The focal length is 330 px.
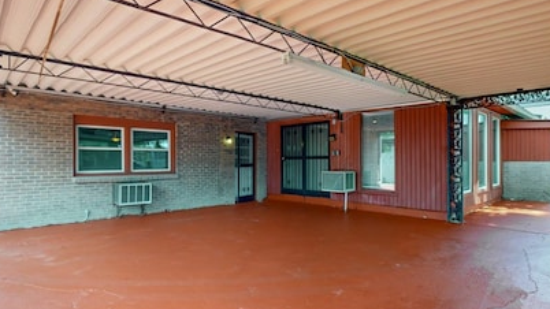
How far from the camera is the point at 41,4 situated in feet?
9.92

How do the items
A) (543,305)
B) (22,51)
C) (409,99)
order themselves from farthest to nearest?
(409,99)
(22,51)
(543,305)

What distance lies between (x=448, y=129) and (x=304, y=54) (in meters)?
4.41

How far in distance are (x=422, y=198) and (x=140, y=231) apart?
616 centimetres

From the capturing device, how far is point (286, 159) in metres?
10.8

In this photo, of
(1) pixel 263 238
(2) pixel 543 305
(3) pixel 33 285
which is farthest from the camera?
(1) pixel 263 238

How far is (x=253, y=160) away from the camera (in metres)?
10.9

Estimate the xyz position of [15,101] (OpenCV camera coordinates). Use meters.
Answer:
(-4.97, -1.01, 6.45)

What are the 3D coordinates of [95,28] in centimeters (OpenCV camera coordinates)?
(-194, -137, 364)

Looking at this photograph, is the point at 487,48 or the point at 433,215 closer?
the point at 487,48

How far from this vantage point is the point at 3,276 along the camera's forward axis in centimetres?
386

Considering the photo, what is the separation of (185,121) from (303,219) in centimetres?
412

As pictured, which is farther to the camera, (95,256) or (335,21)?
(95,256)

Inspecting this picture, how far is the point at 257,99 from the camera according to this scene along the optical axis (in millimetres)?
7699

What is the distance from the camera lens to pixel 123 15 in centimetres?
333

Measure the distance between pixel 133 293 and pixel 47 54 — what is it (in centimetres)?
323

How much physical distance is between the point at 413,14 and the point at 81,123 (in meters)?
6.91

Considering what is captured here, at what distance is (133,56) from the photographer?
4578mm

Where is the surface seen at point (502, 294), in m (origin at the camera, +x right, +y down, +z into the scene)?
(2.34, 1.44, 3.32)

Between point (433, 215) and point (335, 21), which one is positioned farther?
point (433, 215)

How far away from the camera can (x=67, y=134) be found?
704cm

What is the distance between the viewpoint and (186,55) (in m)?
4.49

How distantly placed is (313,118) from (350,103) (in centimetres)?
213
